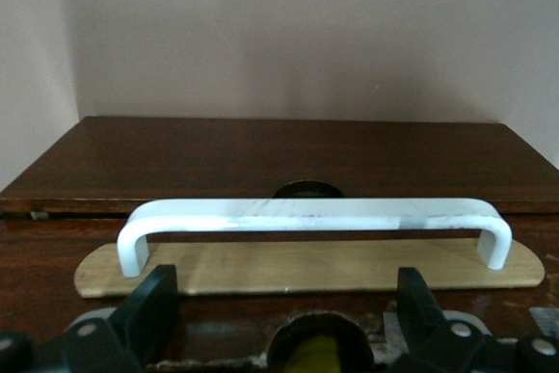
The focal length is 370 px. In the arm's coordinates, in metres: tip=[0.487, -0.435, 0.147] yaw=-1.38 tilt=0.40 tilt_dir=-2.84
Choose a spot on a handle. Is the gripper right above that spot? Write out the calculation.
Handle: pixel (308, 217)
Going straight down, the gripper lands at: (287, 287)
Offset right in the picture ≈ 0.010 m
Offset up in the picture ≈ 0.036 m
Picture right, in the arm's axes = (cos(yaw), sin(yaw)) = (cos(-1.38), sin(-1.38)) = (0.190, -0.982)
Picture up, in the arm's axes = (-sin(yaw), cos(yaw)) = (0.982, 0.190)
Move = offset right * picture right + offset up * picture up = 0.010 * (0.190, -0.982) + 0.036 * (0.982, 0.190) = (0.037, -0.003) m
New position = tip + move = (0.487, -0.435) + (0.037, -0.003) = (0.524, -0.438) m
Length of the move = sqrt(0.037^2 + (-0.003)^2) = 0.037 m
Lined up (within 0.02 m)? 0.037 >= 0.02, so no
